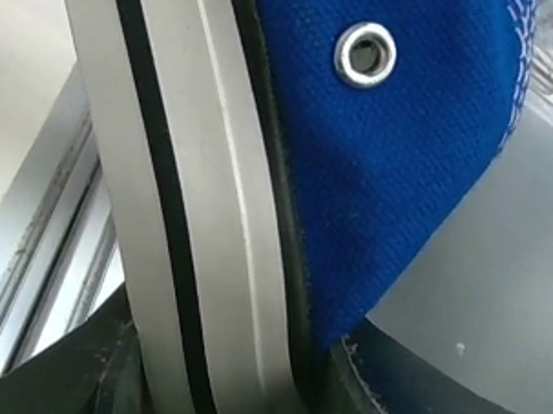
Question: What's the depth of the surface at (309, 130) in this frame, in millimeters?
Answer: 93 mm

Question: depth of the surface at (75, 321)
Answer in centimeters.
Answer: 32.7 cm

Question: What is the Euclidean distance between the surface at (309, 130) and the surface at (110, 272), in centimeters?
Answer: 27.6 cm

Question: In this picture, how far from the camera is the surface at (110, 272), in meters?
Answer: 0.352 m

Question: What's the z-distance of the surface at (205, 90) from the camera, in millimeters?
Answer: 86 mm

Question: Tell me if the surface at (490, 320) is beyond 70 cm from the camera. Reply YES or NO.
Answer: NO

